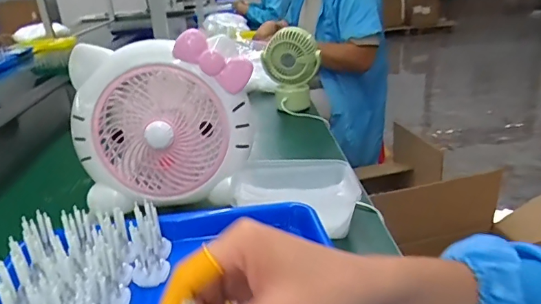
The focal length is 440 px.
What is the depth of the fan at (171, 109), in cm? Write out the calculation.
Edge pixels: (70, 121), (251, 121)
Physical size ≈ 25.2 cm
Size in pixels = 251 - 70 = 181 px
Depth = focal length × physical size / size in pixels = 440 × 25.2 / 181 = 61.3 cm
